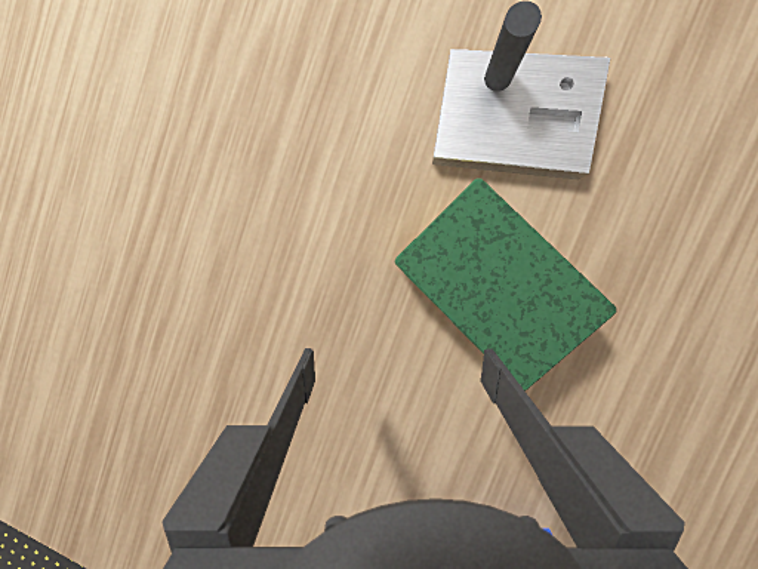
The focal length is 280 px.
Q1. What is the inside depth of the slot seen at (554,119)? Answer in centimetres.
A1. 0.6 centimeters

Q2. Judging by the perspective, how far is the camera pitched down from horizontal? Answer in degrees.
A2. 83°

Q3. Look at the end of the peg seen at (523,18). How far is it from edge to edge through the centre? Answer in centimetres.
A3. 1.6 centimeters

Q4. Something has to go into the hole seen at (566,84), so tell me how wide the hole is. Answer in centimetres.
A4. 0.8 centimeters

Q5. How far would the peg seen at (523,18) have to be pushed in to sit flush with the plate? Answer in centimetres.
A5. 3.7 centimeters

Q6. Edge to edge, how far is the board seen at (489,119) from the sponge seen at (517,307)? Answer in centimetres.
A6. 1.7 centimeters

